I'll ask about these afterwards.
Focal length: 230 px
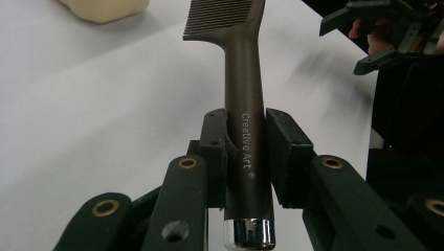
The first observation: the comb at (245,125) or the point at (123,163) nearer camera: The comb at (245,125).
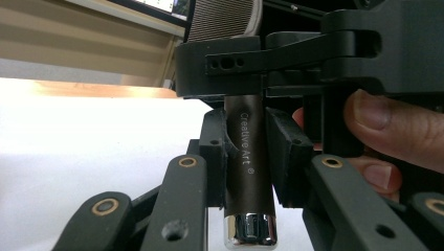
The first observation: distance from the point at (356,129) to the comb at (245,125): 288mm.
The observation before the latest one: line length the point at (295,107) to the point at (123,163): 208mm.
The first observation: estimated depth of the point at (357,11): 291mm.
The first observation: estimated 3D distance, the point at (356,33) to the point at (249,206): 342mm.
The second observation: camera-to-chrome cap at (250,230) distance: 77mm.
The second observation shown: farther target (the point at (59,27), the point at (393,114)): The point at (59,27).
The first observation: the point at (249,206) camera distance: 79mm.
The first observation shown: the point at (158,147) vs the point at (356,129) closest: The point at (158,147).
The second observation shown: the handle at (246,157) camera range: 90mm.
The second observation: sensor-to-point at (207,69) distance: 80mm.
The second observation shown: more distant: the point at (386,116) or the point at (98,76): The point at (98,76).
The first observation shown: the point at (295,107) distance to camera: 283mm.
